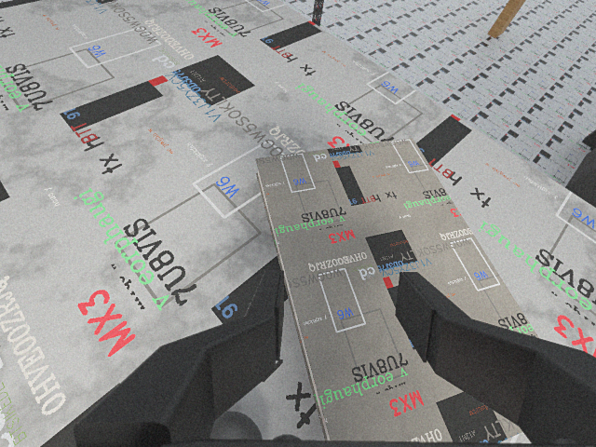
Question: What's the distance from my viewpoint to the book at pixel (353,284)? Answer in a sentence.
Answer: Its depth is about 197 mm.

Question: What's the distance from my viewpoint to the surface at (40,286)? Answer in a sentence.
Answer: Its depth is about 193 mm.

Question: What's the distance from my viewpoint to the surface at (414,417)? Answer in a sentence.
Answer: Its depth is about 161 mm.

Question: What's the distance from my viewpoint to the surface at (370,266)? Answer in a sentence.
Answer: Its depth is about 205 mm.

